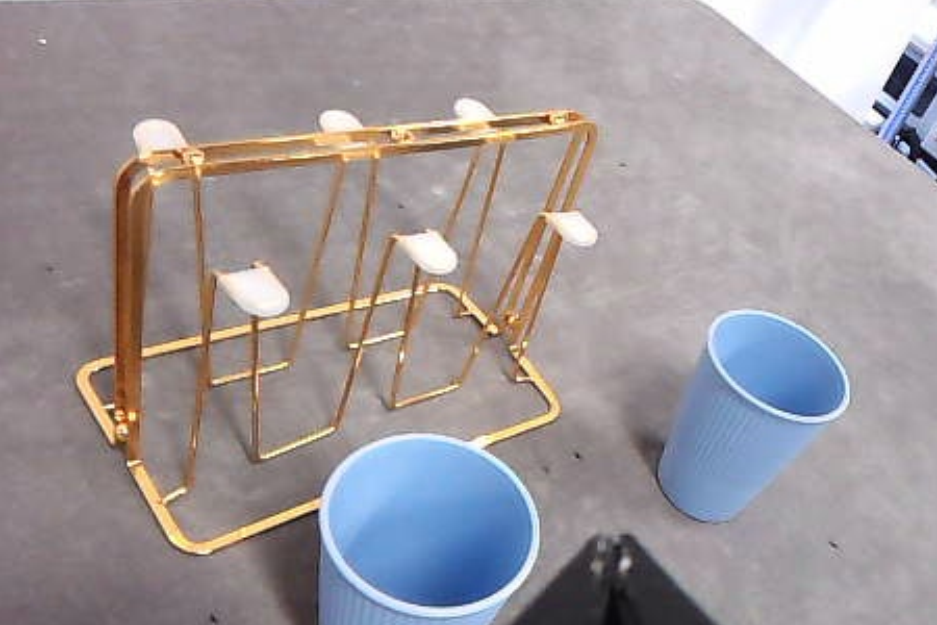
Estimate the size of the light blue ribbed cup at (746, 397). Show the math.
True size: about 12.2 cm
Opposite edges: (660, 484), (810, 333)
Apparent size = sqrt((810 - 660)^2 + (484 - 333)^2) = 213 px
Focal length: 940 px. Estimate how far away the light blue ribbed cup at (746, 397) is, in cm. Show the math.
Depth = focal length * true size / apparent size = 940 * 12.2 / 213 = 53.8 cm
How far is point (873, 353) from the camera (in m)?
0.73
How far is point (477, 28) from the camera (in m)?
0.89
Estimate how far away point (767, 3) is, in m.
1.29
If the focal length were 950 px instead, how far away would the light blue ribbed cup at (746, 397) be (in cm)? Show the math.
Depth = focal length * true size / apparent size = 950 * 12.2 / 213 = 54.4 cm
